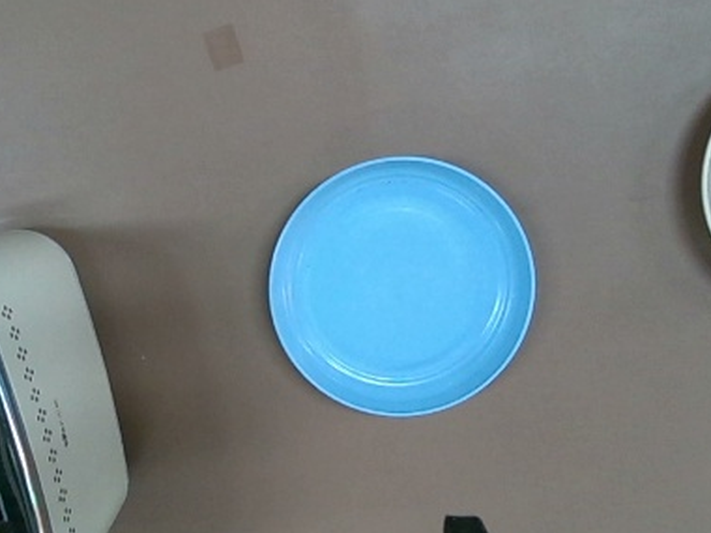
Work out how far pixel 659,53 is from pixel 481,244. In meters, please. Tell me briefly. -> roughly 0.192 m
Quick one: depth of pixel 287,152? In meters, please. Answer in a sentence. -> The depth is 0.550 m.
What is the depth value of pixel 657,51? In meters, please. Tell me briefly. -> About 0.559 m.
How far are pixel 590,305 and pixel 408,330 from each other? In meters, please. Tell me briefly. -> 0.143 m
Tell me how far it is between pixel 448,96 and pixel 287,152. In meters, please. Answer in a sentence. -> My estimate is 0.128 m.
Give the depth of pixel 659,53 relative to the camera. In meters, please. Answer in a sentence. -> Its depth is about 0.559 m.
How far back from the lens is pixel 481,244? In meters, please. Answer in a sentence. -> I'd say 0.559 m.
